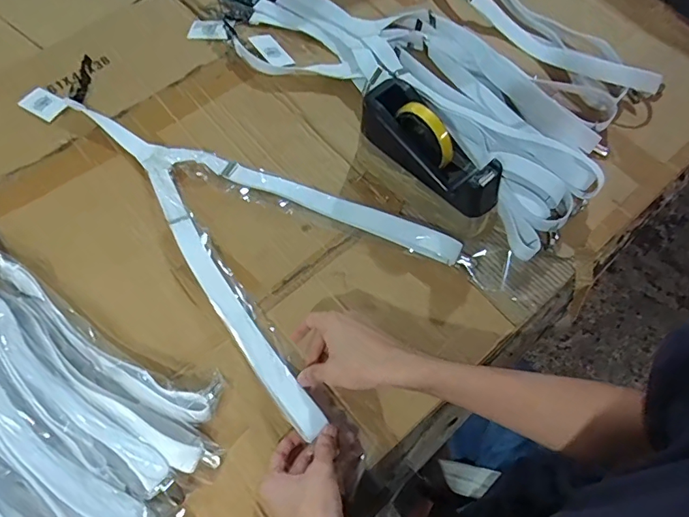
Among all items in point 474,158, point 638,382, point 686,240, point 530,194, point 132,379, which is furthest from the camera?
point 686,240

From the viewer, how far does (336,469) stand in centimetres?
45.1

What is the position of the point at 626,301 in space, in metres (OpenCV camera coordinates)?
(0.866, 0.134, 1.383)

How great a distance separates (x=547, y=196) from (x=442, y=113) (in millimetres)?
187

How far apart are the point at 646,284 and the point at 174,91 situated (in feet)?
4.68

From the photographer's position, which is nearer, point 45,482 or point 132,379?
point 45,482

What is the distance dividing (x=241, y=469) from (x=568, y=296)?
42.7cm

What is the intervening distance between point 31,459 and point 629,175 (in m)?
0.75

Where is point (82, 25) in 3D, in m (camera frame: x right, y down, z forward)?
(-0.427, -0.381, 0.798)

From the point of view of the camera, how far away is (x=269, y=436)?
49.4 cm

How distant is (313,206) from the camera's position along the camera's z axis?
60.6cm

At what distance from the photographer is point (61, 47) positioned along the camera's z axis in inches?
30.37

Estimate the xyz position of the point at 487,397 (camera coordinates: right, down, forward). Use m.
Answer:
(0.128, 0.124, 0.410)

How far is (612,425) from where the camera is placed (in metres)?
0.37

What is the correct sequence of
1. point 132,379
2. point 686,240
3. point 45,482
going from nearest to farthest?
point 45,482 → point 132,379 → point 686,240

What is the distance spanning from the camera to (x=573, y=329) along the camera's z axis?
1.35 metres

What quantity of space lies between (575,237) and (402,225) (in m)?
0.22

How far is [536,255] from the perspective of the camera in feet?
1.85

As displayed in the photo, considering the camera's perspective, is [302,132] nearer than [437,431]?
No

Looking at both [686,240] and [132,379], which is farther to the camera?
[686,240]

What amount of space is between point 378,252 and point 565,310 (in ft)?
0.80

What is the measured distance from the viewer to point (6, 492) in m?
0.43

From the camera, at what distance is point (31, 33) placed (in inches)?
31.34
